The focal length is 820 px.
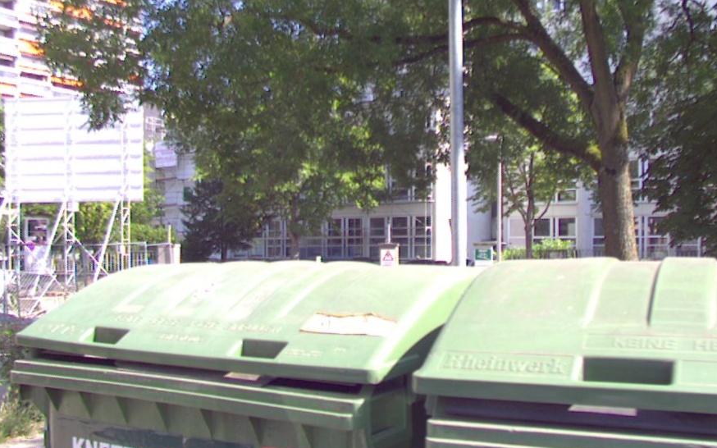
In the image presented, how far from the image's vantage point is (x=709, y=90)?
19.9 metres

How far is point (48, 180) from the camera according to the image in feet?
91.3

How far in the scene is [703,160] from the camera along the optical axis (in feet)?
52.2

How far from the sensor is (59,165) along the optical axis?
27.8m

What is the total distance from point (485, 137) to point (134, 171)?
12663mm

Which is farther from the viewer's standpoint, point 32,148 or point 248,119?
point 32,148

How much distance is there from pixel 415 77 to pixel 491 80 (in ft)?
7.06

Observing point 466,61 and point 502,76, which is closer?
point 466,61

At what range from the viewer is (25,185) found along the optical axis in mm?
27967

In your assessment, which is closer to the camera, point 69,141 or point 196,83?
point 196,83

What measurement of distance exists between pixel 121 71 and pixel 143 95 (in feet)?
3.05

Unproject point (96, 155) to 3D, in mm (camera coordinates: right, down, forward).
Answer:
(-8802, -2223, 27578)

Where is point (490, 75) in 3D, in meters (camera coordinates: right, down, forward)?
(2.45, -2.67, 15.29)

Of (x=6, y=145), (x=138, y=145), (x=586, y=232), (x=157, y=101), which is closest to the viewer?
(x=586, y=232)

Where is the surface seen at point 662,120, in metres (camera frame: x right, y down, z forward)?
(6.60, -2.19, 17.91)

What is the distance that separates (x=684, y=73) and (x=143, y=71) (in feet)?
49.0

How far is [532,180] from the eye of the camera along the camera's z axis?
150 ft

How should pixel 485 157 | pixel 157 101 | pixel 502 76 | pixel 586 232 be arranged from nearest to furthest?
pixel 586 232 → pixel 157 101 → pixel 502 76 → pixel 485 157

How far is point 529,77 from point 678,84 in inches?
269

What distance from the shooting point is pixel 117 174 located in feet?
89.8

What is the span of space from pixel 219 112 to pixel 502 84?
254 inches

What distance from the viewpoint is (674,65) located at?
60.2 feet

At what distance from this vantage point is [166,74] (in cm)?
996
